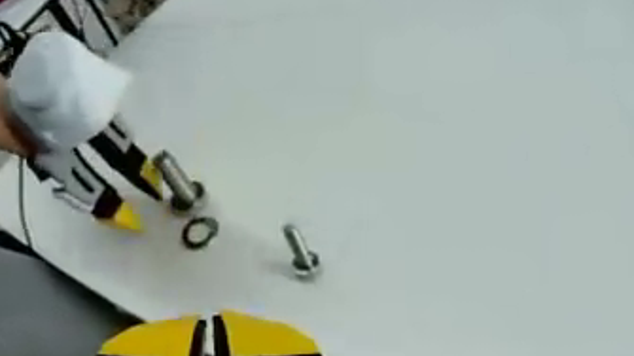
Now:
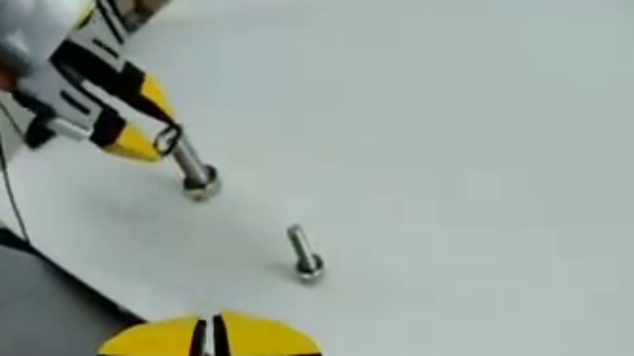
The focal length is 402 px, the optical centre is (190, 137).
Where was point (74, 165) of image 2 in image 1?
hidden
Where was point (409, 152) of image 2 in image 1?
[403, 150]
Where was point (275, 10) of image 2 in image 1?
[269, 10]
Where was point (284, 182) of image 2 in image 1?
[279, 181]
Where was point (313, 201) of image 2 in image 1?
[308, 200]
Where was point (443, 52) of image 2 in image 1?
[437, 50]
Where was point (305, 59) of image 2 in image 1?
[299, 59]
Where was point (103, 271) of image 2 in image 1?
[101, 272]
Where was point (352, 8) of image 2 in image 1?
[346, 8]
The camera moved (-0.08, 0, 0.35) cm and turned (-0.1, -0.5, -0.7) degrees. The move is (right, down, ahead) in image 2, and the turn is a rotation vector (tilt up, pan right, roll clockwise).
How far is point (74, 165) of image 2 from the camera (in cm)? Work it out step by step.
Match in image 1: hidden, so can't triangulate
Estimated depth ≈ 54.7 cm
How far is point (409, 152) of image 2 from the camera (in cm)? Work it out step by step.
Match in image 1: (403, 150)
Lens distortion: too large to triangulate
Estimated depth ≈ 31.1 cm
